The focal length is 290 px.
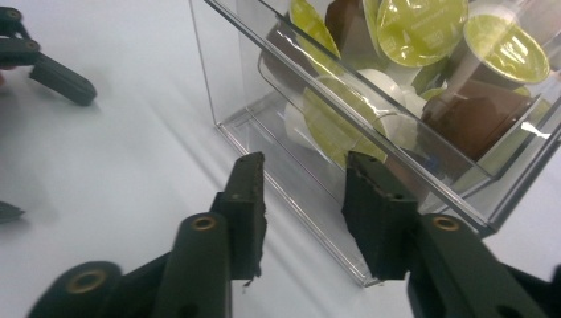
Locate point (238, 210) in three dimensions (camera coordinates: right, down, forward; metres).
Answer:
(-0.011, 0.013, 0.075)

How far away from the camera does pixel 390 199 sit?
0.241 ft

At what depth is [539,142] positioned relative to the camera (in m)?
0.097

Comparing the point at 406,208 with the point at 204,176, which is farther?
the point at 204,176

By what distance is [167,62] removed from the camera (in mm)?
261

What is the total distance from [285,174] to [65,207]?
0.481ft

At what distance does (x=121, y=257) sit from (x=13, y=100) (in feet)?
0.553

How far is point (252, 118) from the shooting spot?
23.1cm

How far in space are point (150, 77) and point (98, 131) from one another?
0.213ft

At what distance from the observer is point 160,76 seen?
0.828ft

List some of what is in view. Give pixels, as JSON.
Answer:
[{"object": "clear box", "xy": [278, 142]}]

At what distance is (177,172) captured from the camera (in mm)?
204

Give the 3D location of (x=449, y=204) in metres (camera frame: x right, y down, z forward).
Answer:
(0.041, 0.011, 0.069)

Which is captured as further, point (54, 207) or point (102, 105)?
point (102, 105)

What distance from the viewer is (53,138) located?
21.3cm

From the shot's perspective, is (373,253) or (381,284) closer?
(373,253)

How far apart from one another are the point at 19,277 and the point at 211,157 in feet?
0.424

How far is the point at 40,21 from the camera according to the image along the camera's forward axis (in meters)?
0.281
